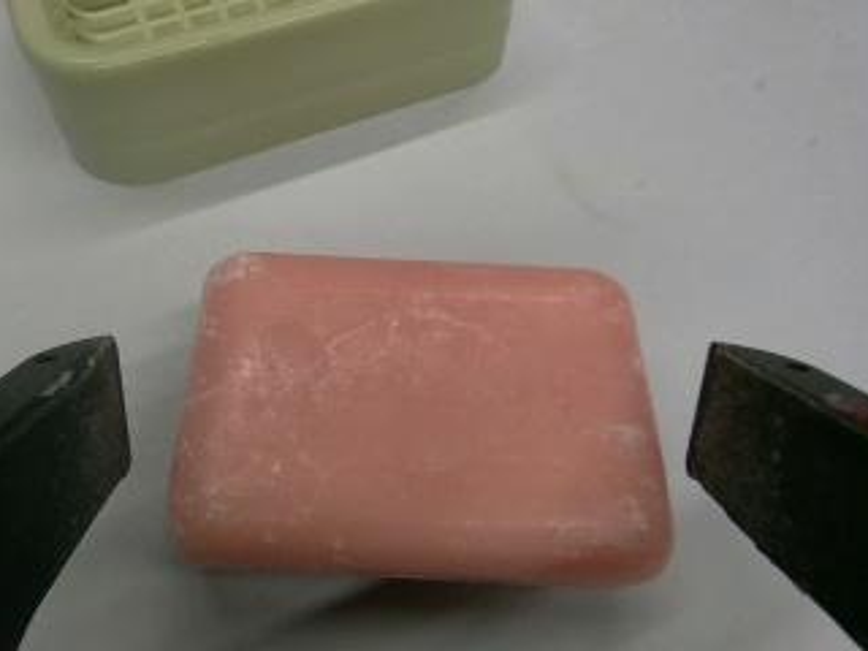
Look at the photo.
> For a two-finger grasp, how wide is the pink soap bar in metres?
0.051
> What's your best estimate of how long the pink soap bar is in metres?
0.074
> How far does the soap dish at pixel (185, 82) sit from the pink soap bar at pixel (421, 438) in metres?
0.091
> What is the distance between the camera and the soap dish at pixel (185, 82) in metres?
0.126
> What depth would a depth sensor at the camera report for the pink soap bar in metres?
0.089
